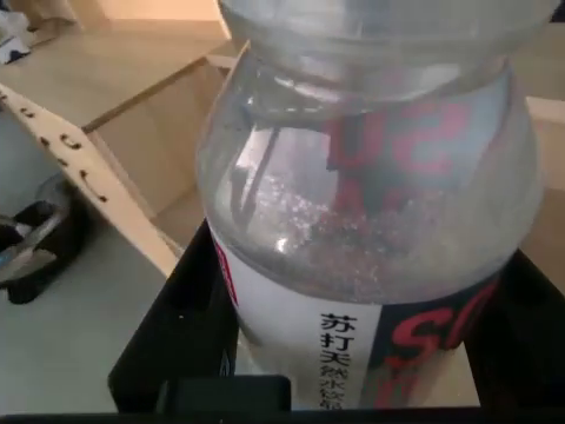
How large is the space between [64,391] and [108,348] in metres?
0.209

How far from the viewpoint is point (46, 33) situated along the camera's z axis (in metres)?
1.714

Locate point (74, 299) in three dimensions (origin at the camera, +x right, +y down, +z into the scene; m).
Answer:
(-0.980, 0.416, 1.877)

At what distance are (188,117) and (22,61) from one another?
1.001 metres

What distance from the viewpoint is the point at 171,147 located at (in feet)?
2.998

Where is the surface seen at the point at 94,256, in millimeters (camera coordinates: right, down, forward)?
(-972, 229, 2057)

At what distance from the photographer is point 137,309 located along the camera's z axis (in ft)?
5.565

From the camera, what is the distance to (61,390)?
5.025 ft

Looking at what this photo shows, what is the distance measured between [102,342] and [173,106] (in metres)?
1.189

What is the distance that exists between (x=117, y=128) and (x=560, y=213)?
840mm

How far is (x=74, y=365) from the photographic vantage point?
159.3 cm

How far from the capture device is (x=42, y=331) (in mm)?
1795

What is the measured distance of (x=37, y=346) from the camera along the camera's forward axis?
68.43 inches

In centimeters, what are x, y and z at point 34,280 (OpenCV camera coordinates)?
(-114.3, 31.9, 184.2)

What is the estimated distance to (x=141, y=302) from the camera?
171.7 cm

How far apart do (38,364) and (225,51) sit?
155.8 cm

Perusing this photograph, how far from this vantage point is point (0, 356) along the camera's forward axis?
1.764 meters
